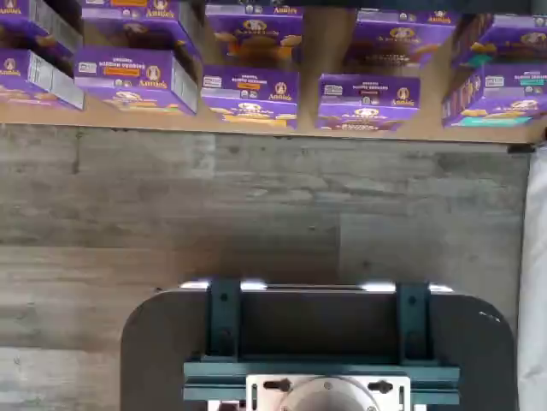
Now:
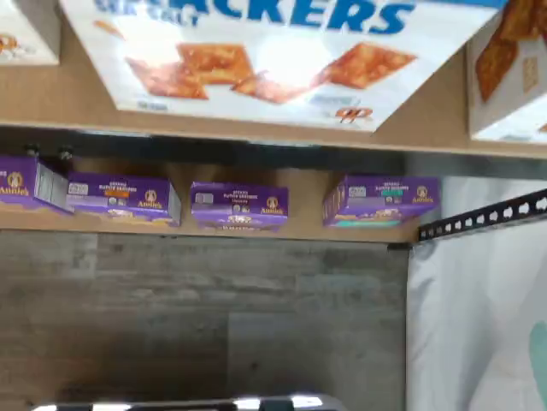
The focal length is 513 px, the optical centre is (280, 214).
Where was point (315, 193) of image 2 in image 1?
[435, 91]
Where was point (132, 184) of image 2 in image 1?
[262, 77]
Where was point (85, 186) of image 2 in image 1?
[219, 79]
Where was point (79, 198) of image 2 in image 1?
[214, 90]
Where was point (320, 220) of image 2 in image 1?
[440, 119]
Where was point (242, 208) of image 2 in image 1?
[372, 100]
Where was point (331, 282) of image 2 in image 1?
[445, 185]
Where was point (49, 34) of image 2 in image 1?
out of view
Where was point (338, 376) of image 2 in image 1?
[449, 277]
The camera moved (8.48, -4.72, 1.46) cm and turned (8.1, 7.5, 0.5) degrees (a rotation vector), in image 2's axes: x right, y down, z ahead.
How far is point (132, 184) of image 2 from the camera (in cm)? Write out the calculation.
In image 1: (262, 77)
Lens distortion: small
Without the rotation = (262, 77) rotated by (-8.1, -7.5, -0.5) degrees = (195, 152)
Parallax in x = 195 - 132 = 63 px
Pixels from centre = 195 - 280 = -85 px
Depth = (focal length × move right - pixels from centre × move ahead) / parallax = (513 × 8.48 - (-85) × 1.46) / 63 = (4350.24 - (-124.1)) / 63 = 4474.34 / 63 = 71.0 cm
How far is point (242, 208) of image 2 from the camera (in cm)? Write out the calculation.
In image 1: (372, 100)
Lens distortion: small
Without the rotation = (372, 100) rotated by (-8.1, -7.5, -0.5) degrees = (302, 175)
Parallax in x = 302 - 242 = 60 px
Pixels from centre = 302 - 280 = 22 px
Depth = (focal length × move right - pixels from centre × move ahead) / parallax = (513 × 8.48 - 22 × 1.46) / 60 = (4350.24 - 32.12) / 60 = 4318.12 / 60 = 72.0 cm
